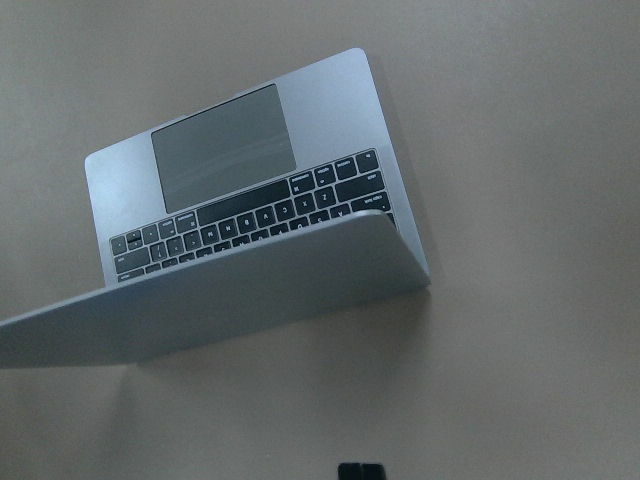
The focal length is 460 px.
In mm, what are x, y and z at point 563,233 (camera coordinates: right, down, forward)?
(184, -4, 351)

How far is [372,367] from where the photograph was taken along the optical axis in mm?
383

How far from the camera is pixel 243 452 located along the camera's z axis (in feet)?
1.342

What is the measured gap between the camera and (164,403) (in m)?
0.435

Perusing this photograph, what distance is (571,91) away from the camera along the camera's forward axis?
0.357 metres

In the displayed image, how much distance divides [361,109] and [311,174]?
7.0 cm

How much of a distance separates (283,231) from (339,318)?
0.294 feet

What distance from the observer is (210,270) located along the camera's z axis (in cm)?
20.9

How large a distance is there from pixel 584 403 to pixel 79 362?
1.281 feet

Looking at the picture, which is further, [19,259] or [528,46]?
[19,259]

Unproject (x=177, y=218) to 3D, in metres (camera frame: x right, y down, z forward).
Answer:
(-0.136, -0.019, 0.437)

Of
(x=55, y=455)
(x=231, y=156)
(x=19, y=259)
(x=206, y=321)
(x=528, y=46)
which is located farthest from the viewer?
(x=19, y=259)

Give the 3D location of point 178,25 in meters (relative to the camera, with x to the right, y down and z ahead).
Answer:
(-0.144, -0.215, 0.467)

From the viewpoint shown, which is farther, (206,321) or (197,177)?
(197,177)

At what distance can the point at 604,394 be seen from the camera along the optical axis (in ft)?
1.096

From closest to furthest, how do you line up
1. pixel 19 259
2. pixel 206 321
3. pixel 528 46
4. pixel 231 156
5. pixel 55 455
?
pixel 206 321, pixel 528 46, pixel 231 156, pixel 55 455, pixel 19 259

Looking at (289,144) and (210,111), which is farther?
(210,111)

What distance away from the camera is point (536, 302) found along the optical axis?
1.155 feet

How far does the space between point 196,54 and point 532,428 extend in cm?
44.4

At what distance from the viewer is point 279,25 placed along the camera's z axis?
1.424ft

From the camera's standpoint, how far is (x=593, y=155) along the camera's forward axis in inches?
13.75

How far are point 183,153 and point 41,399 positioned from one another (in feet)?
0.971

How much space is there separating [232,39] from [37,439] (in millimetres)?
451
